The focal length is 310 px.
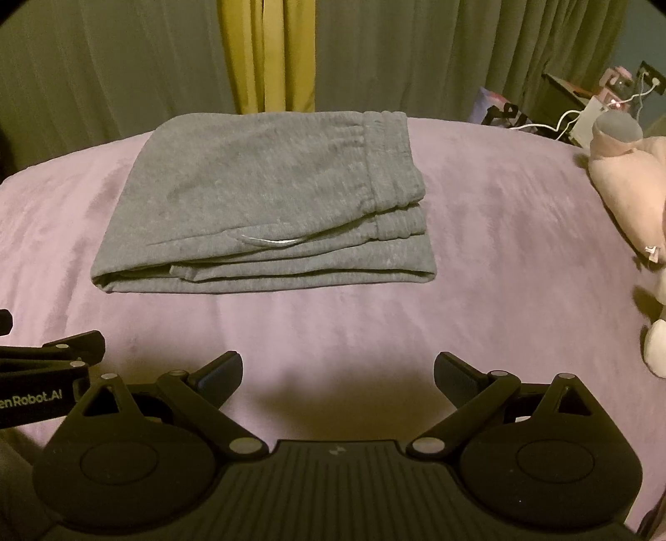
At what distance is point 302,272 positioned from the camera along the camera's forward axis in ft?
0.87

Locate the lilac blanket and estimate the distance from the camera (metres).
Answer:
(478, 233), 0.337 metres

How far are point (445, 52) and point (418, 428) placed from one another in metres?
1.19

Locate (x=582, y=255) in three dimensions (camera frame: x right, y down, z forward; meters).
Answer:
(0.339, -0.038, 0.331)

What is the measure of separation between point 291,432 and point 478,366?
6.77 inches

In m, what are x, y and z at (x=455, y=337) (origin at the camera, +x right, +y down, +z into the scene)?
(0.107, 0.051, 0.267)

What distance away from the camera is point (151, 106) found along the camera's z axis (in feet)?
2.88

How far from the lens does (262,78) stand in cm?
91.5

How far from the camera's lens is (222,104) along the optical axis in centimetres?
95.8

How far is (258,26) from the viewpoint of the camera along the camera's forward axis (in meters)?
0.72

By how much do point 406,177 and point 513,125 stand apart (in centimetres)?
78.4

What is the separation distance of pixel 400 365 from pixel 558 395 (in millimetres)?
189

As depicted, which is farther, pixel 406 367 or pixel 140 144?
pixel 140 144

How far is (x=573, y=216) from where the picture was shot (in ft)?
1.22

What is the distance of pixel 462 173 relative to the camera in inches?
15.58

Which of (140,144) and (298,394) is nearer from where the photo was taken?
(298,394)

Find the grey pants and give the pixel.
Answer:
[267,200]

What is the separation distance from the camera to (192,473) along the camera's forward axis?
4.4cm

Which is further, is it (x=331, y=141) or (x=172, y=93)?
(x=172, y=93)

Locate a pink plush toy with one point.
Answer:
[624, 187]
